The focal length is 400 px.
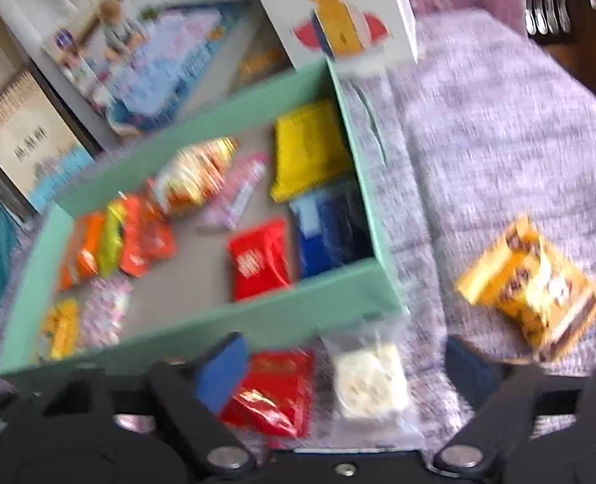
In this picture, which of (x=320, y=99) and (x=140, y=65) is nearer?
(x=320, y=99)

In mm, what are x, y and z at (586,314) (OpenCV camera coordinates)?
(149, 39, 165)

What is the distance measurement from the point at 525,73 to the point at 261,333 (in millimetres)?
327

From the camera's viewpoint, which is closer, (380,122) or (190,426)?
(190,426)

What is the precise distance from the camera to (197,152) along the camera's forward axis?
0.352 meters

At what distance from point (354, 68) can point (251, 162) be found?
0.161m

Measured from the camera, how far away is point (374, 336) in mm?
220

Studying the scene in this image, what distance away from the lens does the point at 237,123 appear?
37.9 cm

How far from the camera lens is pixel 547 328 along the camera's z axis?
0.162m

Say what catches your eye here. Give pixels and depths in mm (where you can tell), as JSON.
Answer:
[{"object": "white snack", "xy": [368, 381], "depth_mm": 191}, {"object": "green box", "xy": [200, 319]}, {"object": "yellow-brown packet", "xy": [532, 287], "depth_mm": 168}, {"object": "red foil packet", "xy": [274, 389], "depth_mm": 217}]

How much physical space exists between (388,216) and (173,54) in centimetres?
37.9

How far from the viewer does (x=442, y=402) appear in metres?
0.182

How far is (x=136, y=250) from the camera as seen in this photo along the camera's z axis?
36.7cm

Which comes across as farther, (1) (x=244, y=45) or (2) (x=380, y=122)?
(1) (x=244, y=45)

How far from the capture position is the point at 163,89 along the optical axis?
1.660 feet

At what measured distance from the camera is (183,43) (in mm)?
454

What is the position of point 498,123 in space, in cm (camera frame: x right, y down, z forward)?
(15.8, -9.6, 27.7)

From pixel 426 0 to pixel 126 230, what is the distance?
0.477 m
